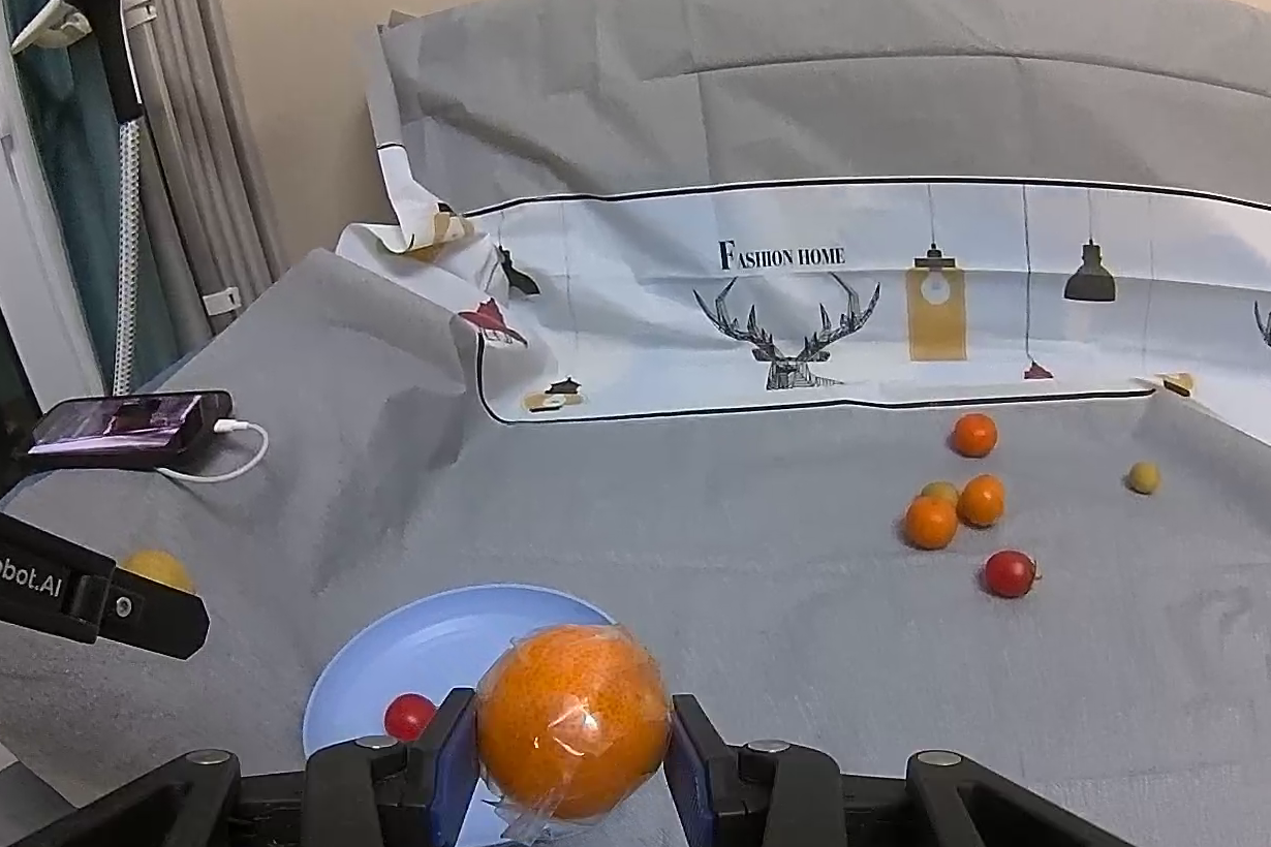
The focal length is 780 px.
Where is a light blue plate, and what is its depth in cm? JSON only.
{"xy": [435, 645], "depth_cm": 48.9}
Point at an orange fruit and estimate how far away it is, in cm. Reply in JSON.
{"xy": [572, 710], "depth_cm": 12.4}
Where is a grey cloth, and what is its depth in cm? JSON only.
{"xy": [1199, 672], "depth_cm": 36.8}
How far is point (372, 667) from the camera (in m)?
0.47
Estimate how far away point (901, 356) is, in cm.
72.3
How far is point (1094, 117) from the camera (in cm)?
54.1
